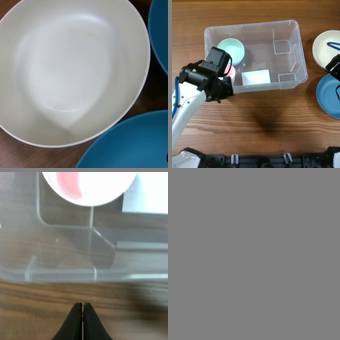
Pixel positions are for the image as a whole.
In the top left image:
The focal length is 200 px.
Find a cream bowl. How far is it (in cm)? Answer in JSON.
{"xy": [66, 58], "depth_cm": 27.6}
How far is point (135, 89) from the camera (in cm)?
19.8
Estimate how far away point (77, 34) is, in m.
0.28
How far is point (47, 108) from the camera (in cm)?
25.8
